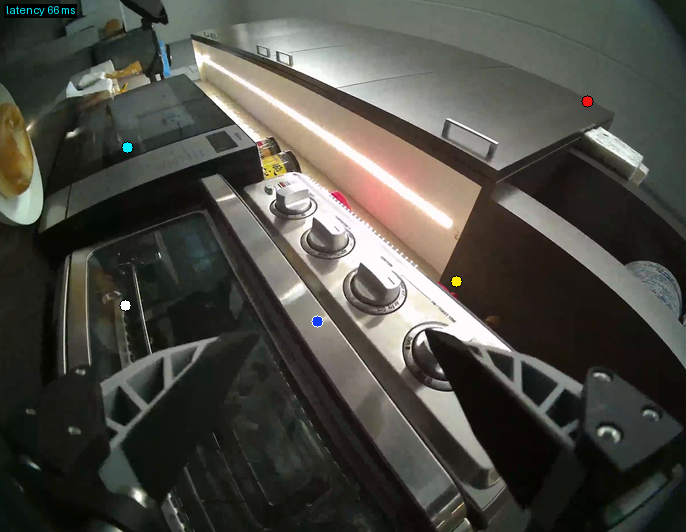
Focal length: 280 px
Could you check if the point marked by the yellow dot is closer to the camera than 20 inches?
No

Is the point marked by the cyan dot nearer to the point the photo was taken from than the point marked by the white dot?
No

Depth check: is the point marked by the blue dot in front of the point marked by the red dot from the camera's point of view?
Yes

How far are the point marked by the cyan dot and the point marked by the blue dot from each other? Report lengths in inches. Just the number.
16.7

